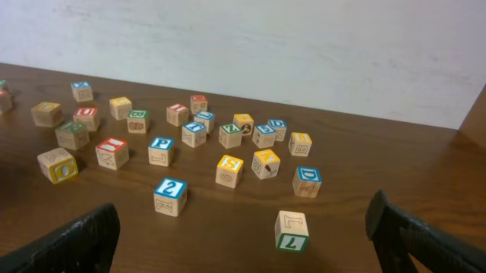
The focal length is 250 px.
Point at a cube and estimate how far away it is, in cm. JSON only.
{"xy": [291, 224], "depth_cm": 26.7}
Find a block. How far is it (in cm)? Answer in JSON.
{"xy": [171, 190], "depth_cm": 28.3}
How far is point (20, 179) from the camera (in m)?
0.306
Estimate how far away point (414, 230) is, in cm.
7.2
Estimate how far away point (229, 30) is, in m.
0.544
